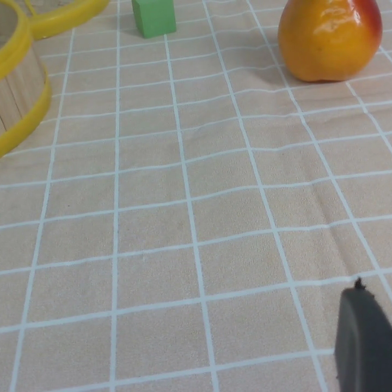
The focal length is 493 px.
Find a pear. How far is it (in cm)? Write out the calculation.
Location: (329, 37)
Opposite edges: (278, 41), (381, 41)
Apparent size = 381 - 278 = 103 px
Actual size ≈ 8.0 cm
Depth = focal length * actual size / apparent size = 493 * 8.0 / 103 = 38.3 cm
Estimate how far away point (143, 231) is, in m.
0.308
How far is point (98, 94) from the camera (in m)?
0.437
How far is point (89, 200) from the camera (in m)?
0.334
